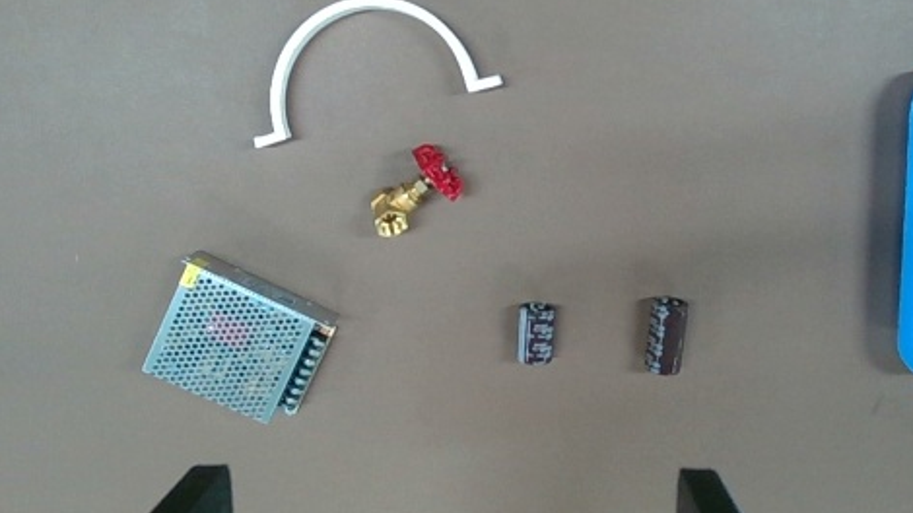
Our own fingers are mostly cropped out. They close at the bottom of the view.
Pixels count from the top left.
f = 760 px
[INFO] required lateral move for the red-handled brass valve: Left
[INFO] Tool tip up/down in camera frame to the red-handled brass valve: Up
